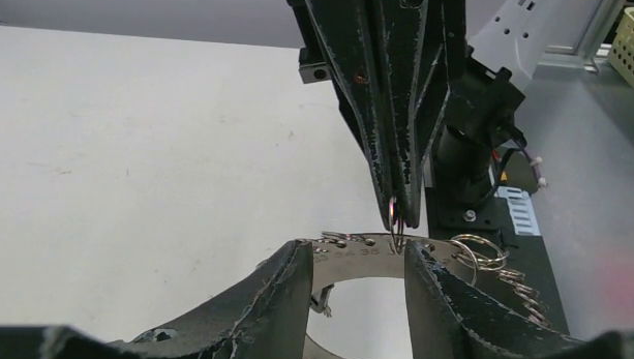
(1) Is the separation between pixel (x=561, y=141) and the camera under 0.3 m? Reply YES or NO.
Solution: NO.
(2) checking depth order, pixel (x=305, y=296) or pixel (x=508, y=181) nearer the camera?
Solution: Pixel (x=305, y=296).
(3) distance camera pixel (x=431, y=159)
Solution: ~0.544 m.
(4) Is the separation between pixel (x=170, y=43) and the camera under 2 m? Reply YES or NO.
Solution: YES.
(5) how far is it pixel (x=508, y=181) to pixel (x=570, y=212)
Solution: ~0.080 m.
